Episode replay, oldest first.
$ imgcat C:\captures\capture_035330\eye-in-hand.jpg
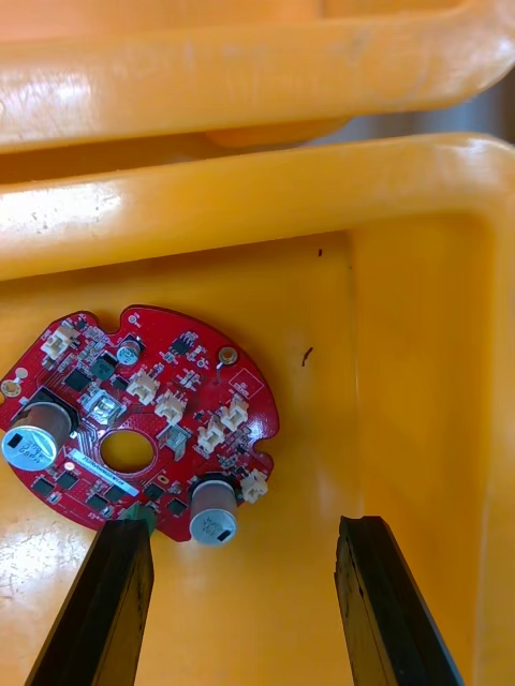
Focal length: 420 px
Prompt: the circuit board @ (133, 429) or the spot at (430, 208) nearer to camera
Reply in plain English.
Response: the spot at (430, 208)

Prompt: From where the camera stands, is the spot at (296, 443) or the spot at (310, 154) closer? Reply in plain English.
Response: The spot at (310, 154) is closest.

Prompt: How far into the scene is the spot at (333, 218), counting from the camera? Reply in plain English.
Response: 7.7 centimeters, roughly.

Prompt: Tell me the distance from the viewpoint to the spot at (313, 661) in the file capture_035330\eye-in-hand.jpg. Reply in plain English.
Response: Close to 19.7 centimeters.

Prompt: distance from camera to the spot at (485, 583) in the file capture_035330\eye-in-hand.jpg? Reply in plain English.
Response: It's roughly 11.1 centimeters from the lens.

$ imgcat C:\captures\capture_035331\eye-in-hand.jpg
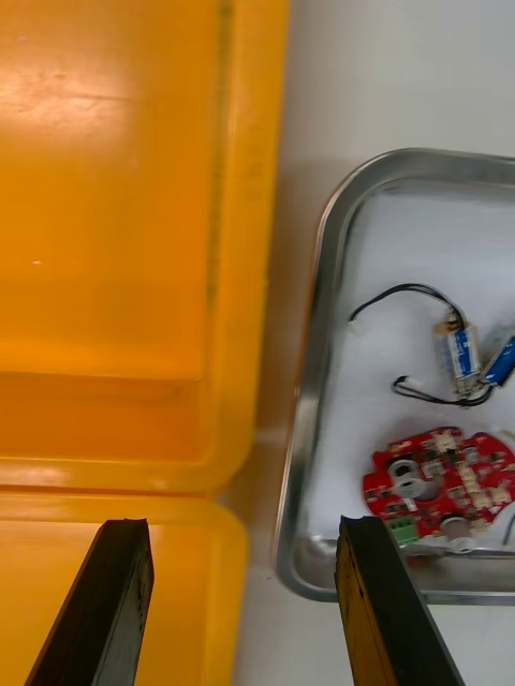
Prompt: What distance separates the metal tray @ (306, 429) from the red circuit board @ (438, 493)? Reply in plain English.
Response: Close to 10.6 centimeters.

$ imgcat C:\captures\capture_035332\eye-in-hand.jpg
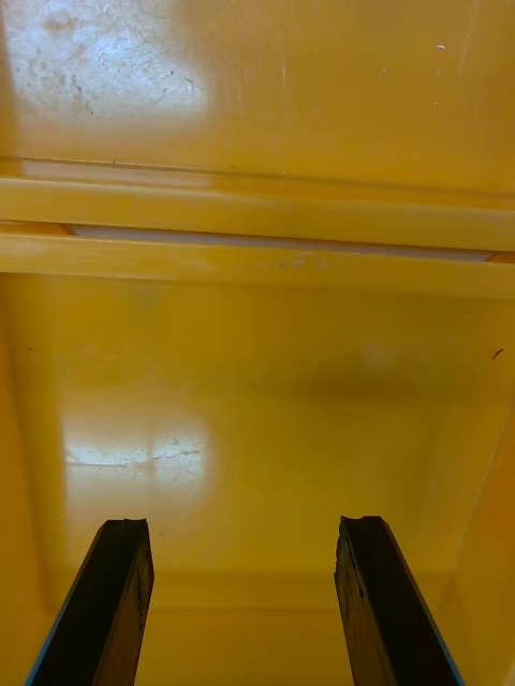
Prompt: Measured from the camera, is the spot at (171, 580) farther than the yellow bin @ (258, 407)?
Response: yes

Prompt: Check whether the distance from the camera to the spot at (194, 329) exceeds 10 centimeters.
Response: yes

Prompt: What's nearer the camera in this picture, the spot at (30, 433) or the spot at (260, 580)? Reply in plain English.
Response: The spot at (30, 433) is in front.

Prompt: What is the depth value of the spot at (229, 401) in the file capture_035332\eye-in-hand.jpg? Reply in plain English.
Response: Maybe 25.0 centimeters.

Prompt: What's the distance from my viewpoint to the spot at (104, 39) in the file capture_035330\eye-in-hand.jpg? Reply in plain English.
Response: I'd estimate 6.4 centimeters.

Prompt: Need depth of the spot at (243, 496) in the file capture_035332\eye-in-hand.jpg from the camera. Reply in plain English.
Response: It's roughly 27.7 centimeters from the lens.

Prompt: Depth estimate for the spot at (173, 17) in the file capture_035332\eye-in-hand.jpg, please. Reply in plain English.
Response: Estimated at 18.1 centimeters.

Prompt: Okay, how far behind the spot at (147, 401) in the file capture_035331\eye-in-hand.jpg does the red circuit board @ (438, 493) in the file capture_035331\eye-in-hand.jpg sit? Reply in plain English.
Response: 3.7 centimeters, approximately.

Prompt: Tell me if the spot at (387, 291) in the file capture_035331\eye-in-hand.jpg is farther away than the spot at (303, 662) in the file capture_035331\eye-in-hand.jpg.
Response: no

